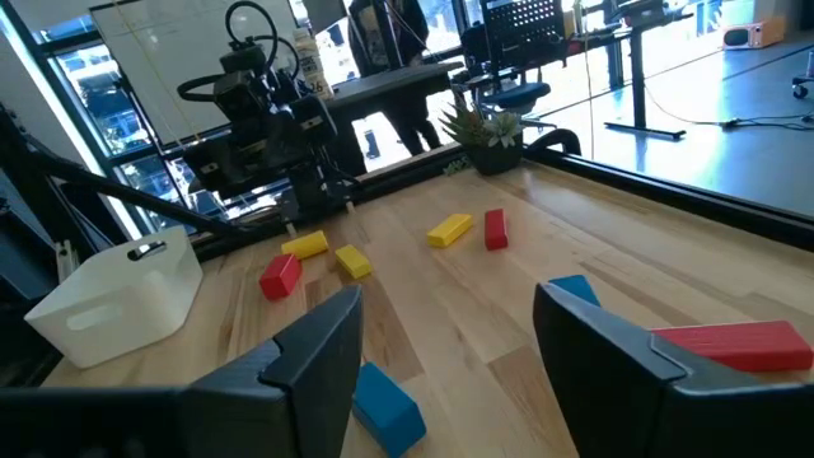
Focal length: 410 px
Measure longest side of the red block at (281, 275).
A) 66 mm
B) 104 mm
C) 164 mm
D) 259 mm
A) 66 mm
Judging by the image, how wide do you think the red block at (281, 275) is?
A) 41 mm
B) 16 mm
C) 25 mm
A) 41 mm
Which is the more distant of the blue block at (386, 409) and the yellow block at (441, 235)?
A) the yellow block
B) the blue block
A) the yellow block
